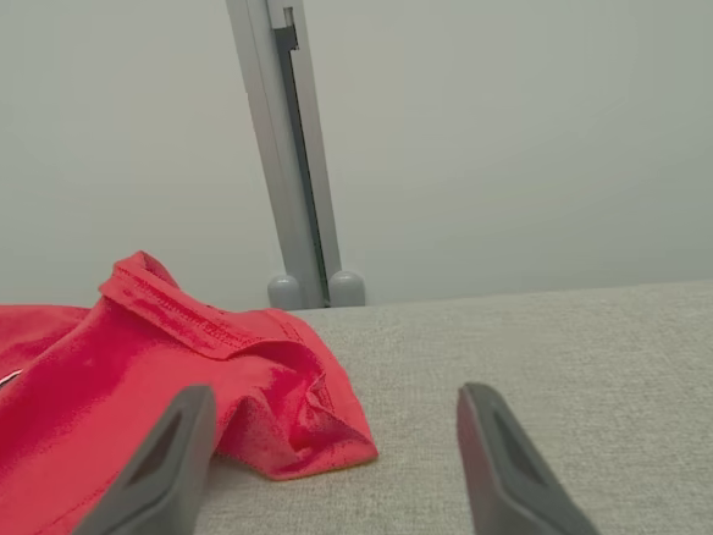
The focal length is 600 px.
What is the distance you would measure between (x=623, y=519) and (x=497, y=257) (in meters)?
0.49

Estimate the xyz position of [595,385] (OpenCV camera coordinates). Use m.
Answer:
(0.099, 0.049, 0.252)

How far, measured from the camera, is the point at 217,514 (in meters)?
0.20

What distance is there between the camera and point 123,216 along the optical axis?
0.67m

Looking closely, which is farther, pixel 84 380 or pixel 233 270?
pixel 233 270

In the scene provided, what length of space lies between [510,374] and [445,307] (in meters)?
0.09

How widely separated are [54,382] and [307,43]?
0.42m

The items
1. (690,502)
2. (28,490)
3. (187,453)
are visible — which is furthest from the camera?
(28,490)

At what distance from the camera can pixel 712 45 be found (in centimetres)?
55.5

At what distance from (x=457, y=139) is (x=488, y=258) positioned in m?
0.13

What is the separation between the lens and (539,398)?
0.806 ft

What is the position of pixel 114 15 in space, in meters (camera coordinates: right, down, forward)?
(-0.224, -0.230, 0.578)

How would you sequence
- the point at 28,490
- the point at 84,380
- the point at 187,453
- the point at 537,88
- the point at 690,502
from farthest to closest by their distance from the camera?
the point at 537,88 > the point at 84,380 > the point at 28,490 > the point at 690,502 > the point at 187,453

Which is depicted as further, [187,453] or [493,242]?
[493,242]

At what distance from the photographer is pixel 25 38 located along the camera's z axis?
590 millimetres

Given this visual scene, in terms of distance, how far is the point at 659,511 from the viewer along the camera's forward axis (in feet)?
0.61

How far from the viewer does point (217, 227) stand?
0.67 metres

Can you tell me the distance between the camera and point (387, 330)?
32.4 centimetres

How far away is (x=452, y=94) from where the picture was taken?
23.20 inches

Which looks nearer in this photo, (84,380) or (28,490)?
(28,490)

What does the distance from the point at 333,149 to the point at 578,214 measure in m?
0.25

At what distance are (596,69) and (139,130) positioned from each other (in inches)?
17.10

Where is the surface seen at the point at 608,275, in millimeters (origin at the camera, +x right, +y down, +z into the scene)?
(264, 10, 654)
